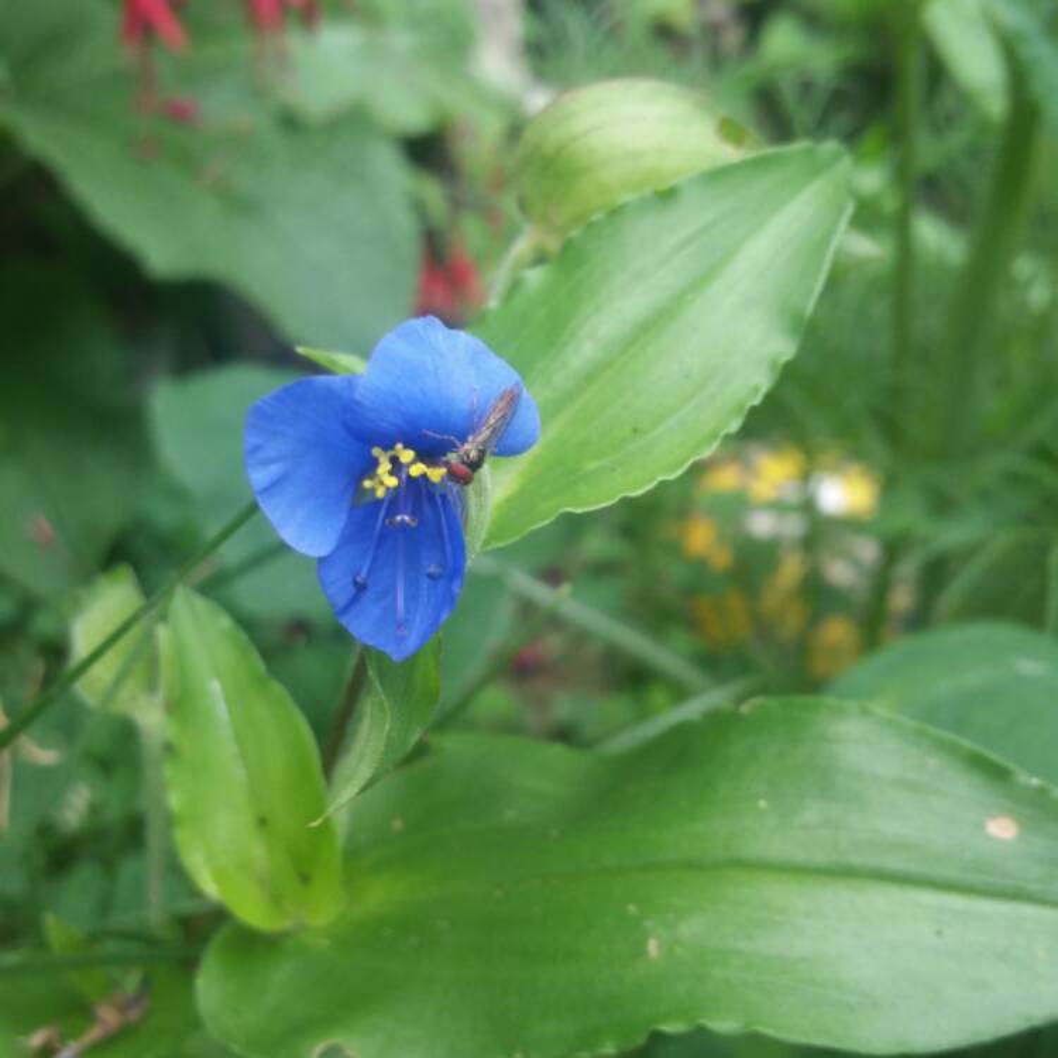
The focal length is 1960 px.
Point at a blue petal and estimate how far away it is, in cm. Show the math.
Pixel: (438, 391)
Endpoints: (360, 380), (538, 411)
Apparent size = √((538 - 360)² + (411 - 380)²) = 181 px
Physical size ≈ 1.5 cm
Depth = focal length × physical size / apparent size = 1960 × 1.5 / 181 = 16.2 cm
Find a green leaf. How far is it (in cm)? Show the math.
Pixel: (662, 329)
Endpoints: (487, 543), (834, 148)
Apparent size = √((834 - 487)² + (543 - 148)²) = 526 px
Physical size ≈ 5.1 cm
Depth = focal length × physical size / apparent size = 1960 × 5.1 / 526 = 19.0 cm
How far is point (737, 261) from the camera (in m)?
0.190
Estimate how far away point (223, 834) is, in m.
0.192
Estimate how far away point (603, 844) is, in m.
0.184
